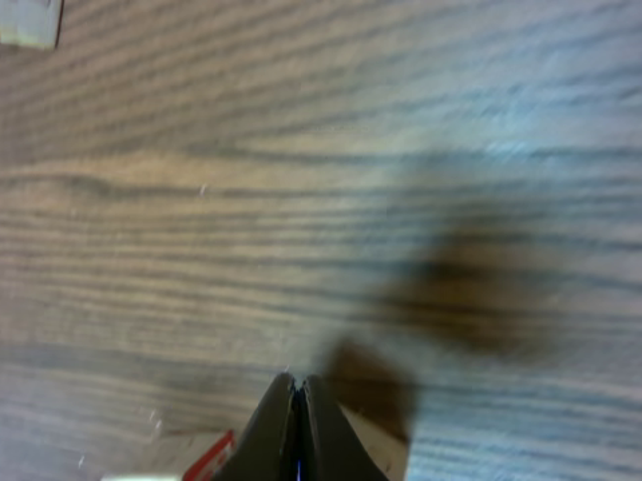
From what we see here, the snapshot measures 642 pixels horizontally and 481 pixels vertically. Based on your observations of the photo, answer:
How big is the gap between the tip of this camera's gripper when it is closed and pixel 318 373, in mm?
39

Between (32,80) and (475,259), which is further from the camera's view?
(32,80)

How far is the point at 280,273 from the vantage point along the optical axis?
135mm

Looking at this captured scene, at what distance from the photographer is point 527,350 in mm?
116

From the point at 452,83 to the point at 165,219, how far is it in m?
0.100

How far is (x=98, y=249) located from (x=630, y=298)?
16.5 centimetres

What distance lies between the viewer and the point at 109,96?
15.1 cm

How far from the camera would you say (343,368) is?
13.1 cm

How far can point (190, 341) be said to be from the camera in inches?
5.77

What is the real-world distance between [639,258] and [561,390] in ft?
0.125

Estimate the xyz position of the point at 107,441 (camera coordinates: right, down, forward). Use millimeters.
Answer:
(-81, 77, 160)

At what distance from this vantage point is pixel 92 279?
158 millimetres

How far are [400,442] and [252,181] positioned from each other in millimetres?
90

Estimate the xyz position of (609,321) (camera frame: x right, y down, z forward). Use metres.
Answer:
(0.071, 0.020, 0.110)

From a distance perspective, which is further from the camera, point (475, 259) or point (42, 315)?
point (42, 315)

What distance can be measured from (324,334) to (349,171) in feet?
0.162

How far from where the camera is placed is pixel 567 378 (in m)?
0.114

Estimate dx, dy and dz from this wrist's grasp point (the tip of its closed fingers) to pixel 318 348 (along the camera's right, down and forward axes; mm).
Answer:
(5, -2, 38)

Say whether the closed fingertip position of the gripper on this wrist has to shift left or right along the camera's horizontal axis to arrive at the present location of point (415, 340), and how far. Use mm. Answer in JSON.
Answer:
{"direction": "right", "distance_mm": 32}

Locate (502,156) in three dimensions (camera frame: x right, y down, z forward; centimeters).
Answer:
(4.7, -2.2, 11.5)

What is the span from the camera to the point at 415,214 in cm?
12.2

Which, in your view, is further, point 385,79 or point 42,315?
point 42,315

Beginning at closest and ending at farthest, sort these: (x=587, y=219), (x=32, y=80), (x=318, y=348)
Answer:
(x=587, y=219) → (x=318, y=348) → (x=32, y=80)

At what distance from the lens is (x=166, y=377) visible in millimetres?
150

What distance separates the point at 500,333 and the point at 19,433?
192 millimetres

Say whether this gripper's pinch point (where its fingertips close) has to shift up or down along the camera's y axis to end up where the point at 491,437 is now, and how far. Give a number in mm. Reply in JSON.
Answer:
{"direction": "down", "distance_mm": 19}

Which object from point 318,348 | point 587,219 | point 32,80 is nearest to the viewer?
point 587,219
